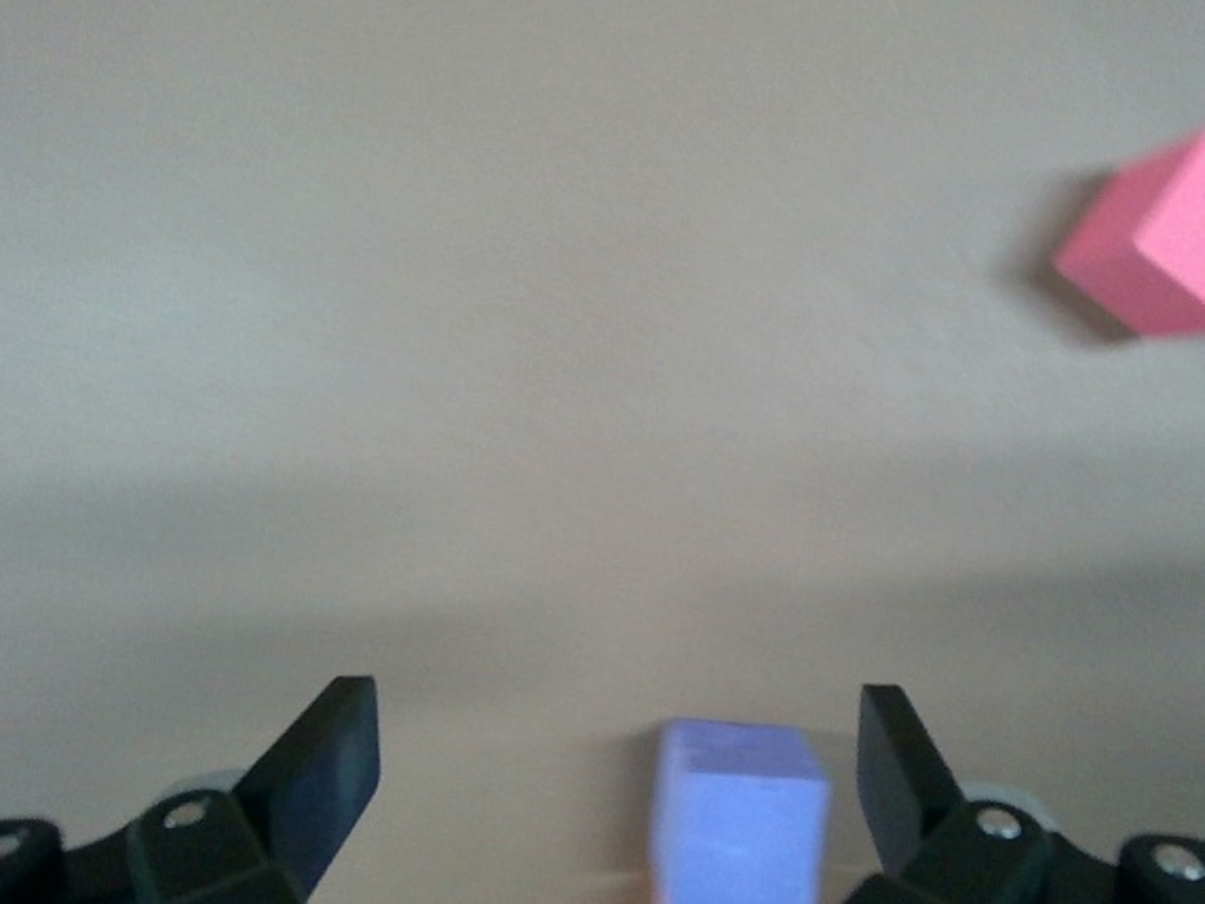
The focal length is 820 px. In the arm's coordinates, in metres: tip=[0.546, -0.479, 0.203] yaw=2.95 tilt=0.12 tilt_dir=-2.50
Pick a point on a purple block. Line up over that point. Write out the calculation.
Purple block: pixel (741, 791)
Spot straight below the gripper: (612, 553)
Error right in the picture ≈ 0.046 m
Error up in the picture ≈ -0.081 m
Picture right, in the arm's axes = (cos(yaw), sin(yaw)) = (cos(2.95), sin(2.95)) = (-0.982, 0.190)
Picture up, in the arm's axes = (-sin(yaw), cos(yaw)) = (-0.190, -0.982)
Move = error right × picture right + error up × picture up = 0.046 × (-0.982, 0.190) + (-0.081) × (-0.190, -0.982) = (-0.030, 0.088) m
Goal = tip + move = (0.546, -0.479) + (-0.030, 0.088) = (0.516, -0.391) m
Length of the move = √((-0.030)² + 0.088²) = 0.093 m
Lined up to begin with (within 0.02 m)? 0.093 ≥ 0.02, so no
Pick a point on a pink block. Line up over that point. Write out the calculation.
Pink block: pixel (1193, 235)
Spot straight below the gripper: (612, 553)
Error right in the picture ≈ 0.235 m
Error up in the picture ≈ 0.130 m
Picture right, in the arm's axes = (cos(yaw), sin(yaw)) = (cos(2.95), sin(2.95)) = (-0.982, 0.190)
Picture up, in the arm's axes = (-sin(yaw), cos(yaw)) = (-0.190, -0.982)
Move = error right × picture right + error up × picture up = 0.235 × (-0.982, 0.190) + 0.130 × (-0.190, -0.982) = (-0.255, -0.083) m
Goal = tip + move = (0.546, -0.479) + (-0.255, -0.083) = (0.291, -0.562) m
Length of the move = √((-0.255)² + (-0.083)²) = 0.268 m
Lined up to begin with (within 0.02 m)? 0.268 ≥ 0.02, so no
